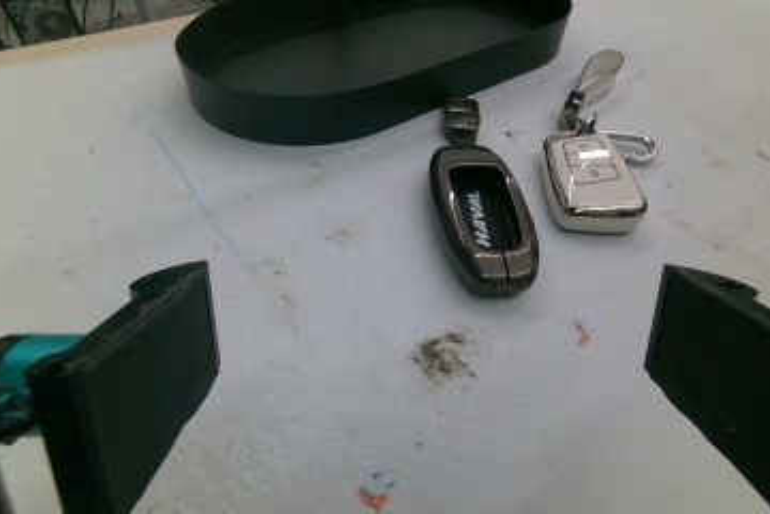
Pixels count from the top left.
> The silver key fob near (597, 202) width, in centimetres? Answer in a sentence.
Measured across, the silver key fob near (597, 202) comes to 4.0 centimetres.
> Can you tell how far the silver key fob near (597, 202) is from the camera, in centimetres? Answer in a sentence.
The silver key fob near (597, 202) lies at roughly 20.7 centimetres from the camera.
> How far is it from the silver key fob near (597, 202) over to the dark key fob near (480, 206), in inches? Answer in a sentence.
Measured point to point, the silver key fob near (597, 202) and the dark key fob near (480, 206) are 2.1 inches apart.
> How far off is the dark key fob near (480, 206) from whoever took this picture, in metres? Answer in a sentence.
The distance between the lens and the dark key fob near (480, 206) is 0.203 metres.
